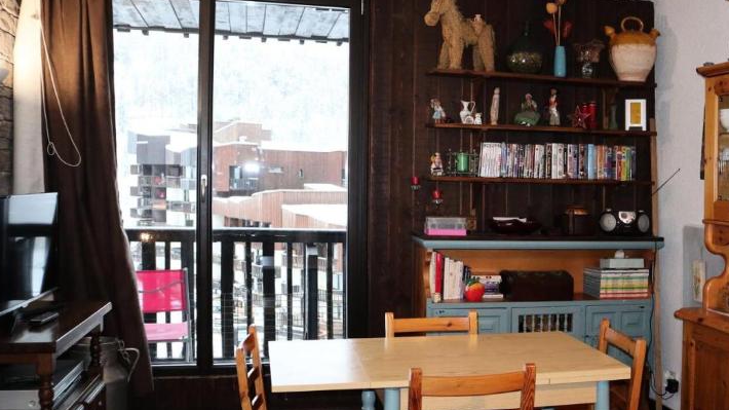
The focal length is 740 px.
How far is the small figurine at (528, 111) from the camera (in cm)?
444.1
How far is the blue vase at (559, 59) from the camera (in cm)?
452.0
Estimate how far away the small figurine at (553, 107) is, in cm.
454.3
